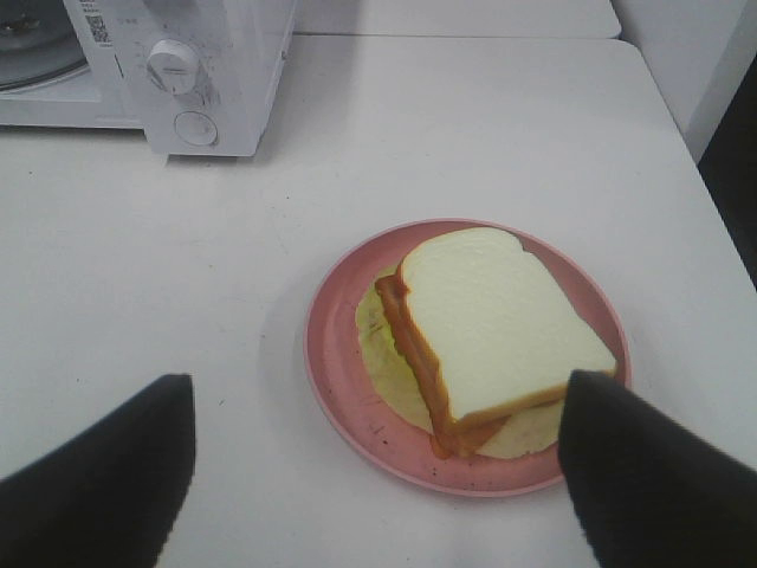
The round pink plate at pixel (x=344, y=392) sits 27.3 cm from the gripper's fingertips.
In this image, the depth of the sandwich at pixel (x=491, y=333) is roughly 36.2 cm.
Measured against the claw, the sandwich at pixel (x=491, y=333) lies right.
